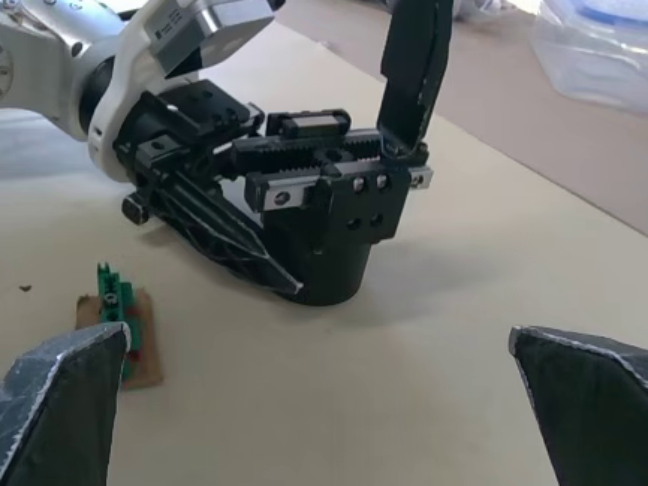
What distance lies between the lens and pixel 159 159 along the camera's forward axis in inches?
9.53

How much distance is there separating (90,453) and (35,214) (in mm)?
215

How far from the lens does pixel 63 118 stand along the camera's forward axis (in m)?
0.29

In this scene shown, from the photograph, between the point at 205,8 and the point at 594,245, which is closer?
the point at 205,8

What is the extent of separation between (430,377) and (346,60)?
373mm

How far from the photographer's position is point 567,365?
89 mm

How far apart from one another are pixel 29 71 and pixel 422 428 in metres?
0.24

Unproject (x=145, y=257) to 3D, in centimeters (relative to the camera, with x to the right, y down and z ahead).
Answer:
(-7.7, 0.7, 24.9)

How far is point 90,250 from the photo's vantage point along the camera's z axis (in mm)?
248

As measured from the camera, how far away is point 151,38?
0.23m

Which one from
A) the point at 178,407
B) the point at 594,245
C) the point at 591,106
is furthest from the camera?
the point at 591,106

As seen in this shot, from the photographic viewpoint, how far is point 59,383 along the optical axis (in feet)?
0.23

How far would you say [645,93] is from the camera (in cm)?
54.1

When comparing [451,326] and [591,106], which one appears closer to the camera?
[451,326]

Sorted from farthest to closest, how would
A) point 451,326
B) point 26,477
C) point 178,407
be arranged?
point 451,326, point 178,407, point 26,477

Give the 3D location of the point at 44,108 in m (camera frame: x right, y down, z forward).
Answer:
(-0.138, -0.066, 0.285)

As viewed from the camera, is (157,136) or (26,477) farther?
(157,136)

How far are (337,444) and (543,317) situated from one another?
0.12 m

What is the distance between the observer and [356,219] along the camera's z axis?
0.752 ft

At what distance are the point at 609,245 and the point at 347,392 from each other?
0.20m

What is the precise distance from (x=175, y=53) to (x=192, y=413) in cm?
13.9

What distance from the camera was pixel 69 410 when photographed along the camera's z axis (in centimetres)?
7.1

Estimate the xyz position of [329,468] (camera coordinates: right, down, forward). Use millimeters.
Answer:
(2, 70, 179)
